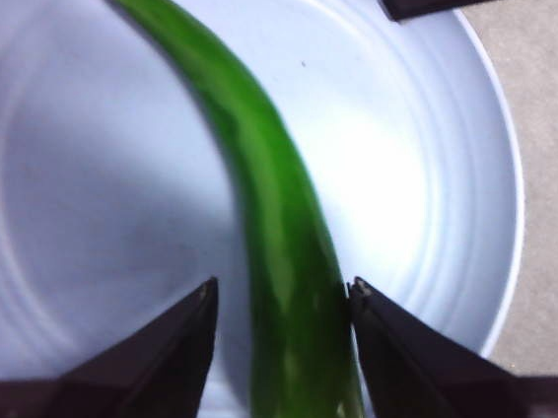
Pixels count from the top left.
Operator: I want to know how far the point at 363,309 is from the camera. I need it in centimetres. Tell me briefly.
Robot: Approximately 11.5 cm.
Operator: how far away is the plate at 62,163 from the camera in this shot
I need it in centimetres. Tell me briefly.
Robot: Looks like 19.9 cm.
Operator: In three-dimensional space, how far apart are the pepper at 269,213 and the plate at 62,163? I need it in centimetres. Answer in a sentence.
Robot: It comes to 9.4 cm.
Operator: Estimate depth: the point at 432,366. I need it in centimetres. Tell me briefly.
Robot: Approximately 8.3 cm.
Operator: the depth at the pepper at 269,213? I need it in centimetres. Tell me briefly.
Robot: Estimated at 19.3 cm.
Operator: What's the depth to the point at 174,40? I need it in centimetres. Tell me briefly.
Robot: About 21.9 cm.
